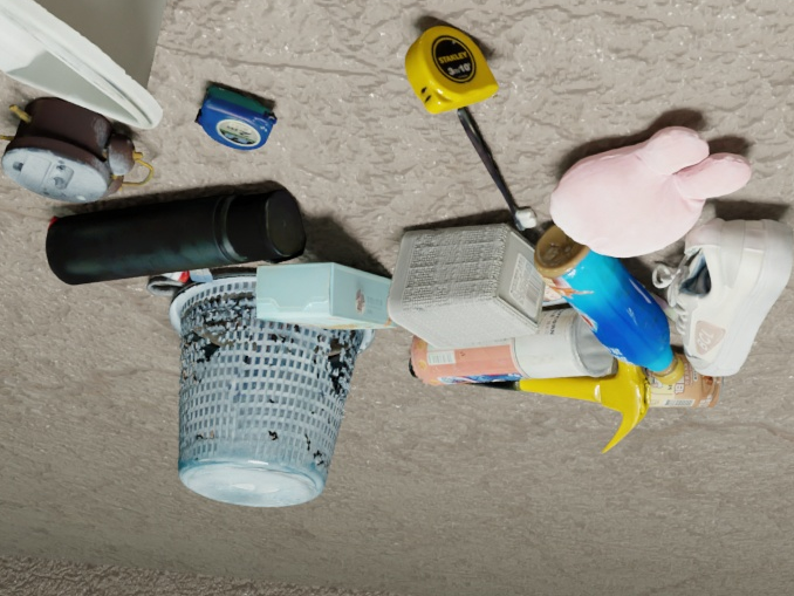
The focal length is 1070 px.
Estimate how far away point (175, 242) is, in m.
0.957
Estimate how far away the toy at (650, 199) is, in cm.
83.5
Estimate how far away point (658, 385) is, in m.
1.125
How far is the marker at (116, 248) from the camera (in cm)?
108.3
